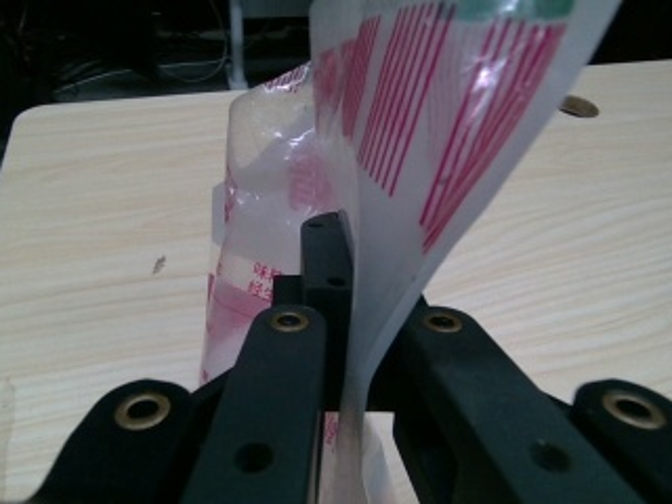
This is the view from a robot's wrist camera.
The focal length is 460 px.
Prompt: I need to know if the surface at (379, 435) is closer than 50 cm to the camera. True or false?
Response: True

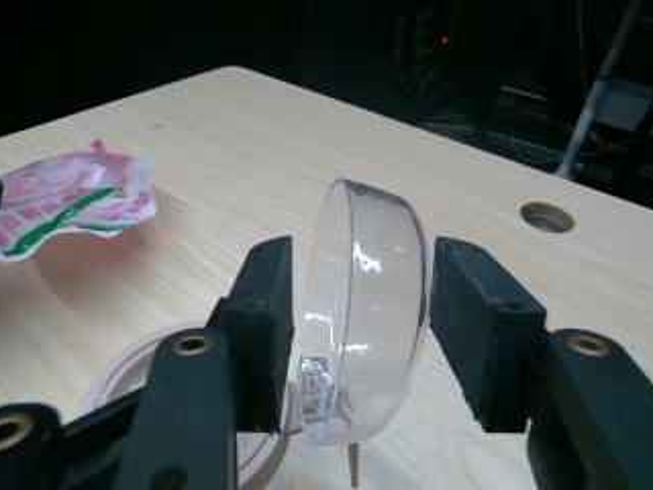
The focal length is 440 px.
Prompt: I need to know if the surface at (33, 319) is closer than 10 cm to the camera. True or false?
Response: False

